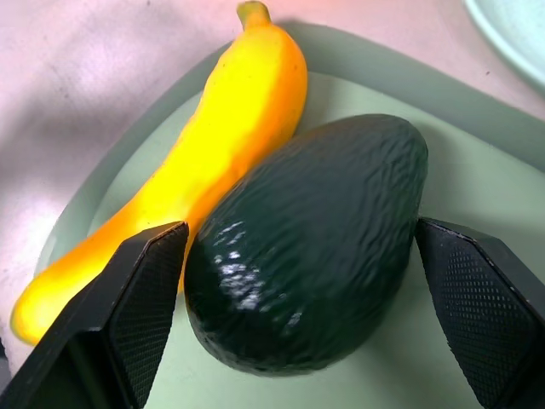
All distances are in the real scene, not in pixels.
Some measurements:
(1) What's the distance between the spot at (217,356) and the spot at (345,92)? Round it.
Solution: About 11 centimetres
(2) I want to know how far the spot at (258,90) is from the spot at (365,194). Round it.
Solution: About 6 centimetres
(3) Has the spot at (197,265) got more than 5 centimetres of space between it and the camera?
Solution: Yes
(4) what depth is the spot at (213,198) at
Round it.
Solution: About 11 centimetres
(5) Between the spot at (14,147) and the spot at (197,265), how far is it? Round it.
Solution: About 21 centimetres
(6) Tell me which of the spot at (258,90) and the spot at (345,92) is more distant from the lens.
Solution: The spot at (345,92)
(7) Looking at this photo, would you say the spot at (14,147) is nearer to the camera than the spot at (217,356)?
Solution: No
